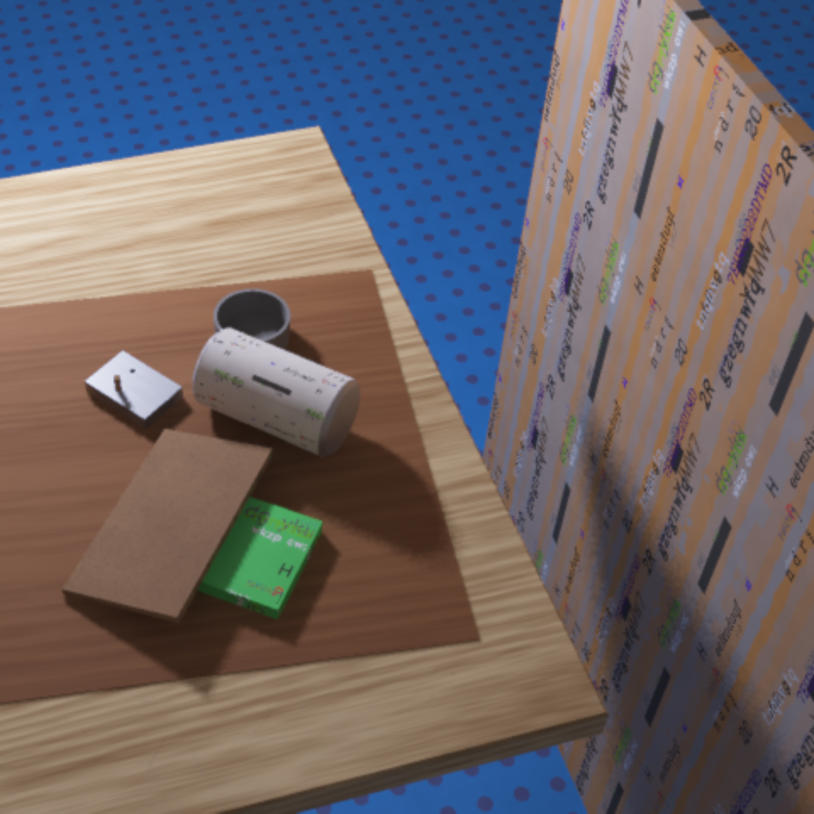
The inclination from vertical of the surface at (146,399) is 90°.
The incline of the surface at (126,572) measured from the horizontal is 12°.
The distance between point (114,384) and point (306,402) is 17 centimetres.
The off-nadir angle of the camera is 42°.
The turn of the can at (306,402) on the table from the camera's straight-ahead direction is 68°.
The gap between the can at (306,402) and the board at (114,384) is 2 centimetres.
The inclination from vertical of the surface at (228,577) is 90°.
